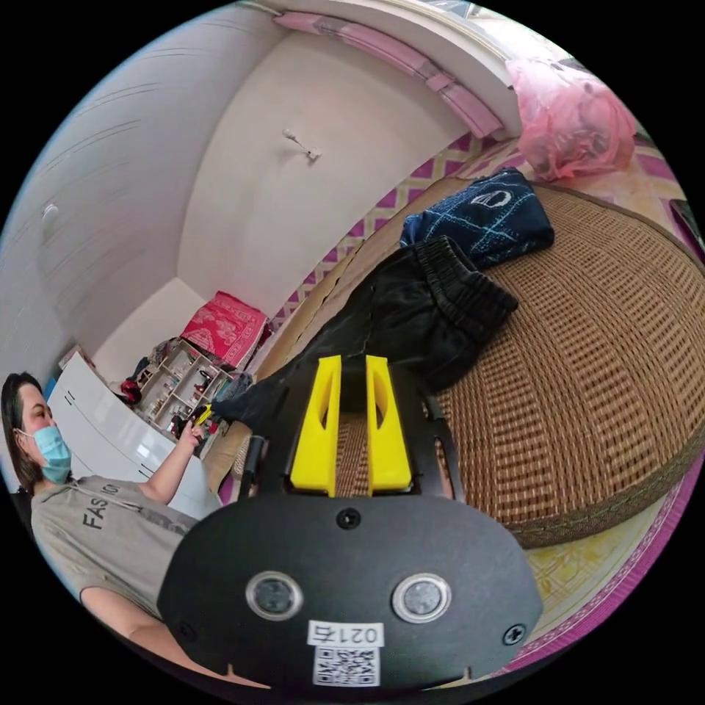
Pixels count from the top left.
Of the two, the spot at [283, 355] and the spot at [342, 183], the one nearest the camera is the spot at [283, 355].
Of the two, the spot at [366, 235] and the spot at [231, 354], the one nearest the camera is the spot at [366, 235].
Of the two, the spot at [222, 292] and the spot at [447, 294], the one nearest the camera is the spot at [447, 294].
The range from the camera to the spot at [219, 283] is 10.1 feet.
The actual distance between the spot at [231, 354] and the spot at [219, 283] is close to 4.4 feet.
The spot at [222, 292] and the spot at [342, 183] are 9.1 feet apart.
